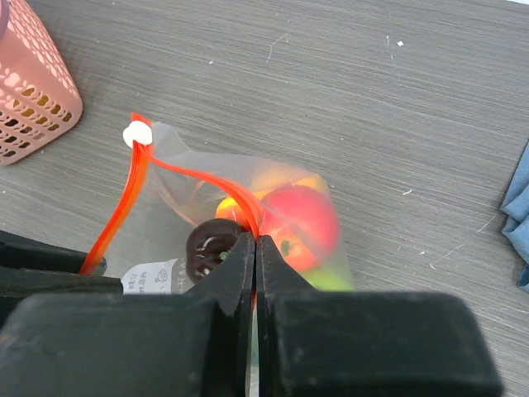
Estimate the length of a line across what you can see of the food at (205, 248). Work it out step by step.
Actual size ≈ 5.4 cm
Endpoints: (187, 273), (227, 220)
Size in pixels = √((227 - 187)² + (273 - 220)²) = 66 px
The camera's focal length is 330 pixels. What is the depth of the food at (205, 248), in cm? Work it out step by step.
Depth = focal length · actual size / size in pixels = 330 · 5.4 / 66 = 27.0 cm
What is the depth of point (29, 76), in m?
0.349
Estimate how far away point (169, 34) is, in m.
0.479
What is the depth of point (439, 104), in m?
0.409
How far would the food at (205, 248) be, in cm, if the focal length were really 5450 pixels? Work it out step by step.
Depth = focal length · actual size / size in pixels = 5450 · 5.4 / 66 = 445.9 cm
